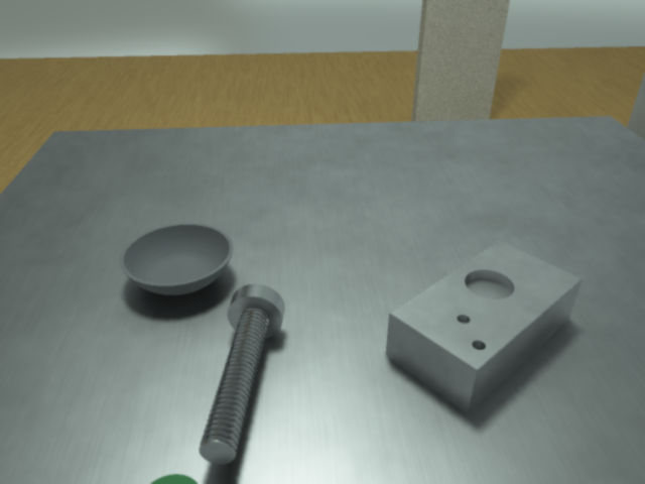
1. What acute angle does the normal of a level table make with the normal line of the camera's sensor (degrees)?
About 57°.
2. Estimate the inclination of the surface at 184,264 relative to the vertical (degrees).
About 90°.
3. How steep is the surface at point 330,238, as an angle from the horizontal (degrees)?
About 0°.
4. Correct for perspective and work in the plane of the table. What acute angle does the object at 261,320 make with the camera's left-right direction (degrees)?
About 85°.
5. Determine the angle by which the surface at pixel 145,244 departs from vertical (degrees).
About 28°.
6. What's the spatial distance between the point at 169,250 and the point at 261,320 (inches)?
About 5 in.
